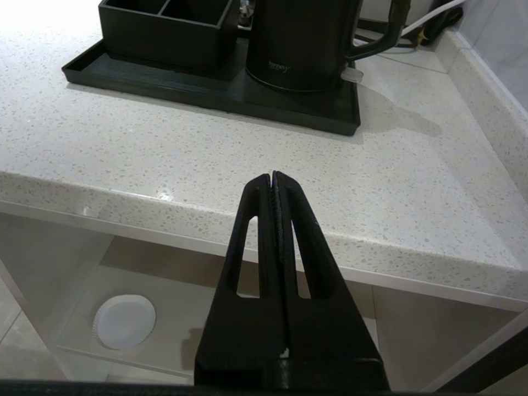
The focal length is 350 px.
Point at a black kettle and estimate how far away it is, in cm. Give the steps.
Location: (303, 48)
Edges: (248, 45), (394, 45)
Size in the image = 394 − 248 = 146 px
True size ≈ 18.0 cm
Depth = focal length × true size / size in the image = 350 × 18.0 / 146 = 43.2 cm
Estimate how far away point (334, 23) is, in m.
0.40
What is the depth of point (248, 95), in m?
0.44
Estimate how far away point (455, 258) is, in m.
0.29
